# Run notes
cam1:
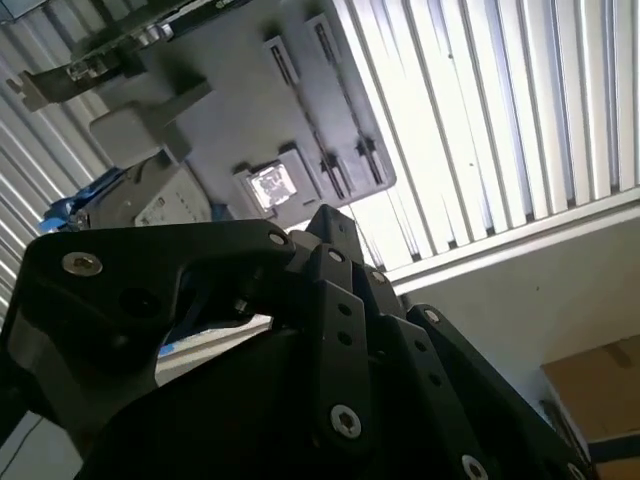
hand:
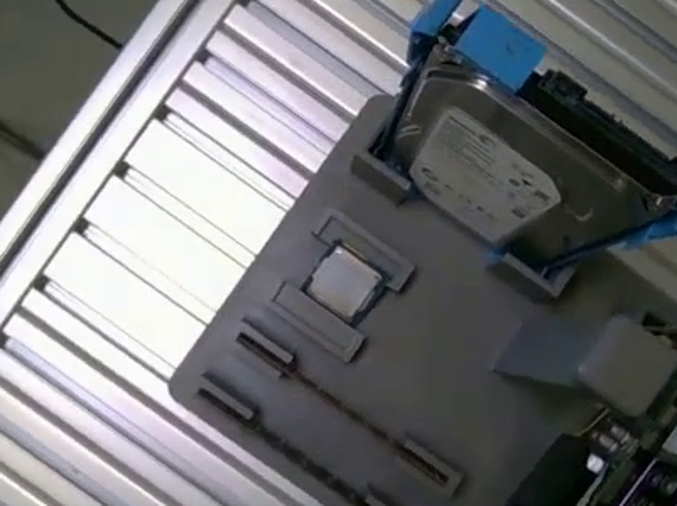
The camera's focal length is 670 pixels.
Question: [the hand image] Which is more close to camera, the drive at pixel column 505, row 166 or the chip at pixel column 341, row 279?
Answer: drive

